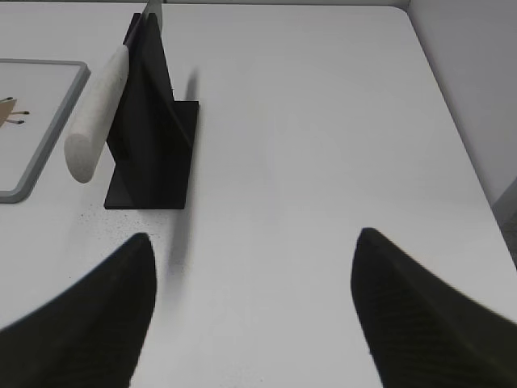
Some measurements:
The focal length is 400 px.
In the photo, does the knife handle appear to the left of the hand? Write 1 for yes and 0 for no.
1

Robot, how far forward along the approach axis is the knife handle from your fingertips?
Roughly 14.5 centimetres.

